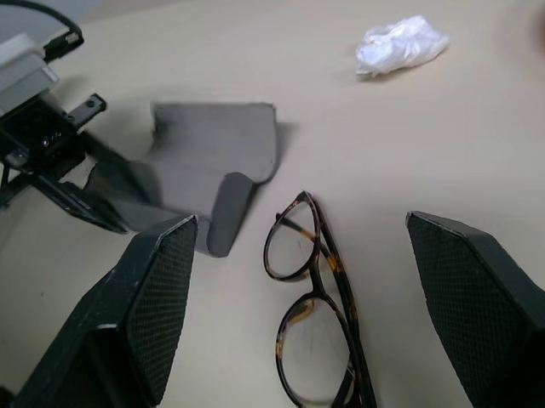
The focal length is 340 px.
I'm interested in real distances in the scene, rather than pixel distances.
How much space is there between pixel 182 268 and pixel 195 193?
0.535 ft

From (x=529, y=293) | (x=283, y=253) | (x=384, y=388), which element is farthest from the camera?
(x=283, y=253)

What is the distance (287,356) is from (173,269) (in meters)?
0.124

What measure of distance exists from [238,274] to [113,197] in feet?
0.362

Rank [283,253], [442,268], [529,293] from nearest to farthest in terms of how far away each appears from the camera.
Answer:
[529,293]
[442,268]
[283,253]

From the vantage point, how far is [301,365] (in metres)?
0.175

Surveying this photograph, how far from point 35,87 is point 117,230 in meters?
0.110

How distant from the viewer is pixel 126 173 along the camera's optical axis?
0.858 feet

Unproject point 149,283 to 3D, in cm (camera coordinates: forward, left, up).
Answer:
(6.5, 2.4, -1.5)

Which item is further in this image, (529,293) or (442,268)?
(442,268)

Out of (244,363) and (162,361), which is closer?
(162,361)

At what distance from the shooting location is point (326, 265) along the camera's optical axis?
203 mm

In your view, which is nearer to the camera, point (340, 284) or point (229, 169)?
point (340, 284)

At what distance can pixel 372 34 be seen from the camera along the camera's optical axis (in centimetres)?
30.6

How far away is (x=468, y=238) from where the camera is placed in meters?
0.074

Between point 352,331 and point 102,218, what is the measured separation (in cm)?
18.3

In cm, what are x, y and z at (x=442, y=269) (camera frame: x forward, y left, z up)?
(8.2, -4.2, -1.6)

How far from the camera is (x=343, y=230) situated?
21.5 centimetres

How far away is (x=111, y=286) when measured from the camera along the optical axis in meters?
0.063

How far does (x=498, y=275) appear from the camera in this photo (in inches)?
2.53

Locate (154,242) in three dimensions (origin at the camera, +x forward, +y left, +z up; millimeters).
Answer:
(74, 25, -8)

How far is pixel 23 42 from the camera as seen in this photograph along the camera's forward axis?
0.178m

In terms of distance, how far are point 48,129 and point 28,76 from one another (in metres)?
0.064
